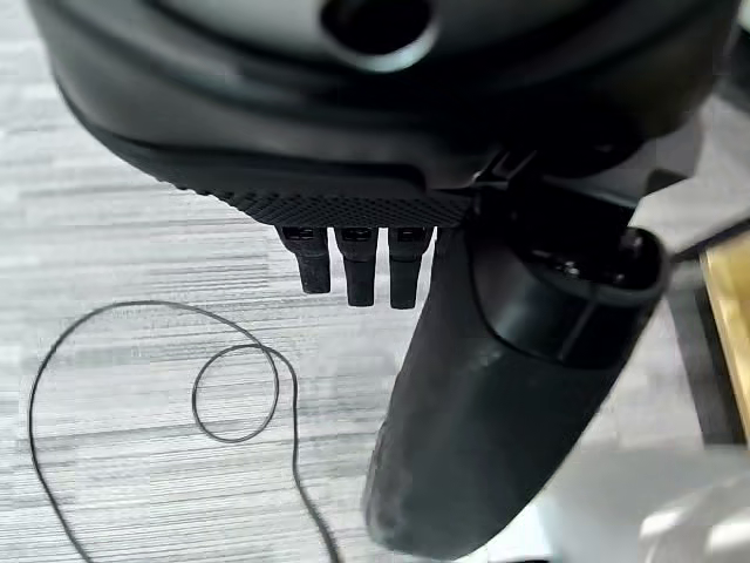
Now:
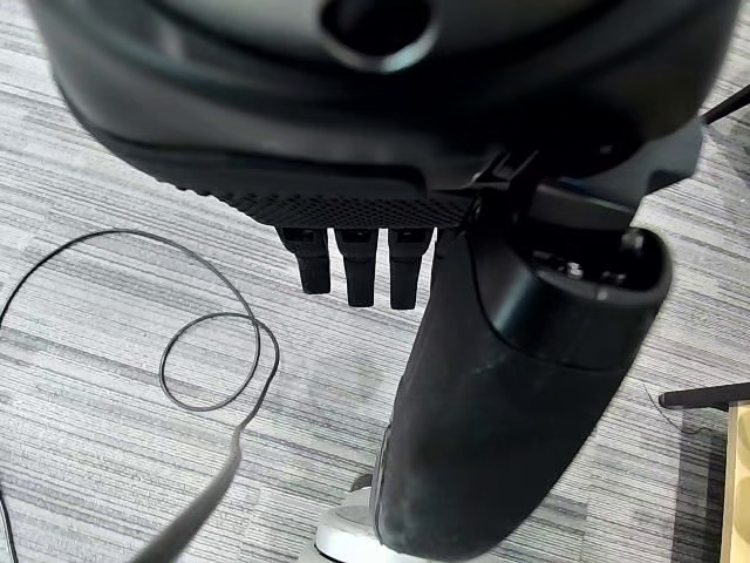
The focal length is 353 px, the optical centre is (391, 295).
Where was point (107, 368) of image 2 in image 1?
[147, 437]
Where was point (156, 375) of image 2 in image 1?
[194, 425]
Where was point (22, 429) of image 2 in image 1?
[98, 519]
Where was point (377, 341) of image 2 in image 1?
[379, 317]
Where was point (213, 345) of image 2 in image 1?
[233, 379]
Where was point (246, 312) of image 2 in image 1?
[250, 339]
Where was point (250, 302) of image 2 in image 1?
[248, 328]
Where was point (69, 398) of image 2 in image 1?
[127, 476]
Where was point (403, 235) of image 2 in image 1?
on the gripper
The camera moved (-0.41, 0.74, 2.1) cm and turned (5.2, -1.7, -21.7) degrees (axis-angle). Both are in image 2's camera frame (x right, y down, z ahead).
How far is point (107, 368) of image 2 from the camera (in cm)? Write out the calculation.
Same point in image 1: (147, 437)
Lens distortion: small
Without the rotation = (147, 437) rotated by (-5.2, 1.7, 21.7) degrees = (114, 370)
Disparity in x = 114 - 107 = 7 px, too small to triangulate
Depth by eye ~ 50.2 cm
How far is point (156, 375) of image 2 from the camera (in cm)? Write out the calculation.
Same point in image 1: (194, 425)
Lens distortion: small
Without the rotation = (194, 425) rotated by (-5.2, 1.7, 21.7) degrees = (162, 377)
Disparity in x = 162 - 156 = 6 px, too small to triangulate
Depth by eye ~ 50.6 cm
